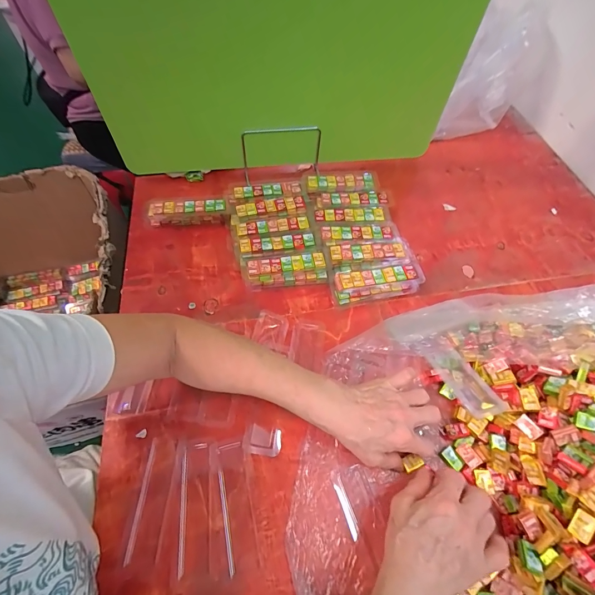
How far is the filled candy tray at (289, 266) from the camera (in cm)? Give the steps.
Edge pixels: (243, 276), (326, 265)
True size ≈ 13.4 cm
Apparent size = √((326 − 243)² + (276 − 265)²) = 84 px
Focal length ≈ 320 px
Distance from the camera = focal length × true size ÷ apparent size = 320 × 13.4 ÷ 84 = 51.0 cm
